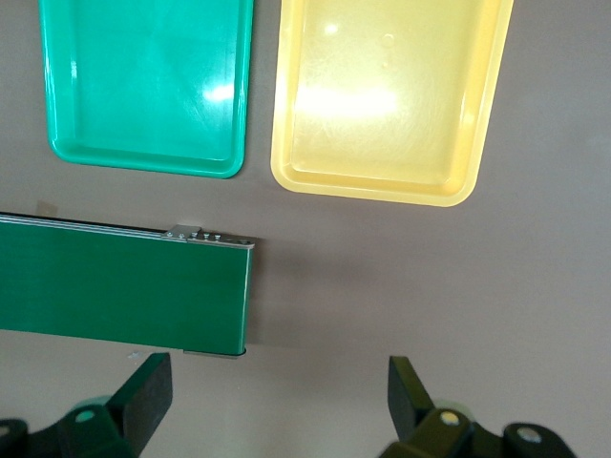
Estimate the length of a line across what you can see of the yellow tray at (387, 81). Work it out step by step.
Real span ≈ 26.5 cm
Edges: (276, 89), (491, 104)
Span in pixels = sqrt((491 - 276)^2 + (104 - 89)^2) = 216 px
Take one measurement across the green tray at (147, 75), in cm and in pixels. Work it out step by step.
Real span ≈ 25.1 cm
Edges: (46, 89), (246, 89)
Span in pixels = 246 - 46 = 200 px
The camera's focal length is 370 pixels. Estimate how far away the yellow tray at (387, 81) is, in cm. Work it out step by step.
Depth = focal length * real span / span in pixels = 370 * 26.5 / 216 = 45.4 cm
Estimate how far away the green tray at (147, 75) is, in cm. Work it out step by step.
Depth = focal length * real span / span in pixels = 370 * 25.1 / 200 = 46.4 cm
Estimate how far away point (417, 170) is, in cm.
49.7
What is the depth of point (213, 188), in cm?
50.9
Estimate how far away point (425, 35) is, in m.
0.455
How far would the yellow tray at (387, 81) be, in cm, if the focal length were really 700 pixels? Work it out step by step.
Depth = focal length * real span / span in pixels = 700 * 26.5 / 216 = 85.9 cm
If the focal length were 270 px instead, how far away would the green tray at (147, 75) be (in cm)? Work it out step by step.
Depth = focal length * real span / span in pixels = 270 * 25.1 / 200 = 33.9 cm
